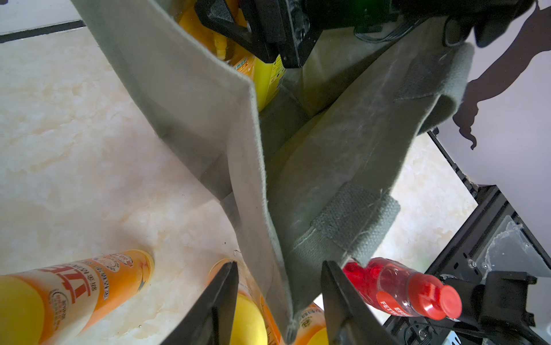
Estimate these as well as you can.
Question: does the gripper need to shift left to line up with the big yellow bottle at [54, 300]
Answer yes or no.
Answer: yes

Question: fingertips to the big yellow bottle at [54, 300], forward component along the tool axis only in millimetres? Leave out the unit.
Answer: 7

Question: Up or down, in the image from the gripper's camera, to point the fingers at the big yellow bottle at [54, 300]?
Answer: down

